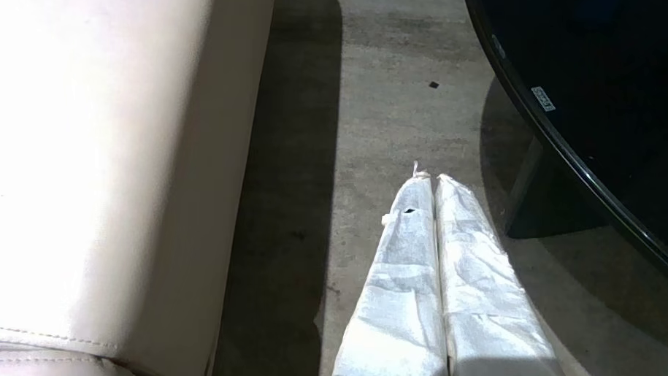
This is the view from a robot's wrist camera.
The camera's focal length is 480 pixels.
Give me the range from the camera to the surface at [88, 166]. (Unit: cm) Leave out the unit.

33.6

For the log: distance between the beige sofa at [65, 163] and the surface at [634, 284] (cm)? Leave out the unit.

80.3

Can you tell how far the beige sofa at [65, 163] is from the camera (cm)? Leave out the unit.

33.6

From the camera, how far is the surface at [507, 107] (cm)? Leave out the unit.

94.9

Work out whether the surface at [267, 70] or the surface at [31, 235] is the more distant one.

surface at [267, 70]

What's the range from the camera to the surface at [378, 194] (cm)? Leave out the unit.

82.7

Distance from camera to the surface at [500, 139]: does it exceed 60 centimetres? Write 1 for yes and 0 for no.

1

How far from the surface at [500, 139] is the surface at [378, 194] (cm)? Leave out the unit.

28.4

